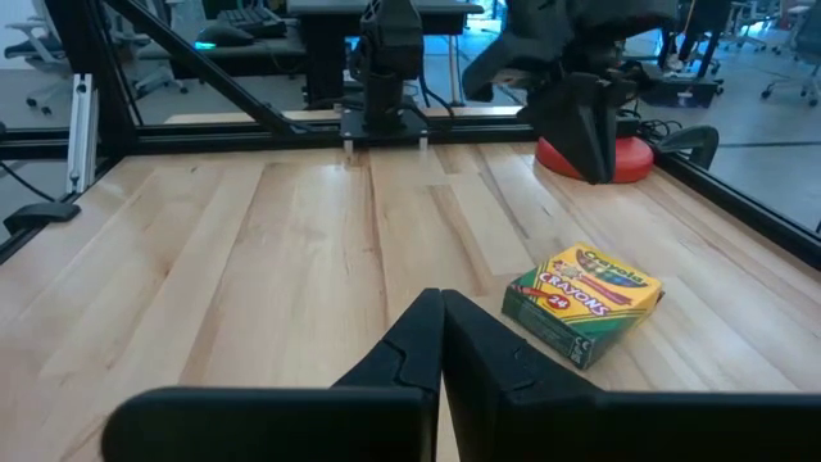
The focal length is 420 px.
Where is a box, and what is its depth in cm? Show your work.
Position in the image: (583, 297)
Opposite edges: (538, 266), (627, 330)
Size in the image = sqrt((627 - 538)^2 + (330 - 266)^2) = 110 px
True size ≈ 7.5 cm
Depth = focal length * true size / size in the image = 420 * 7.5 / 110 = 28.6 cm
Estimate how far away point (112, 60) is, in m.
0.521
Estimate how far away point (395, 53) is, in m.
0.525
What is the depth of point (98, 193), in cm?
47.5
